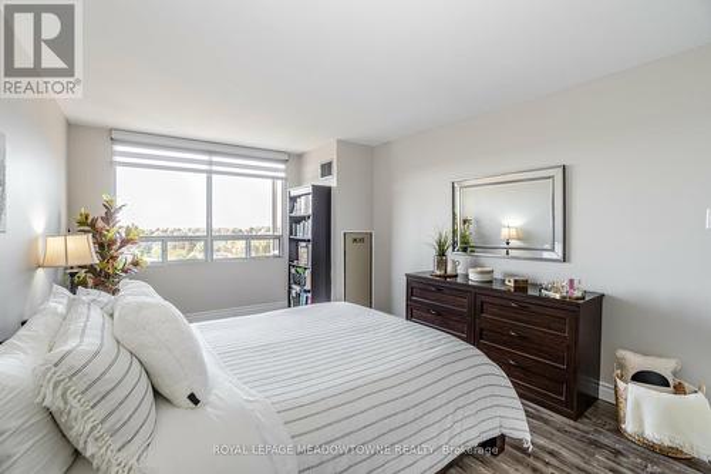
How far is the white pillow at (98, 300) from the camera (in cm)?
169.8
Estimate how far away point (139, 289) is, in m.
1.888
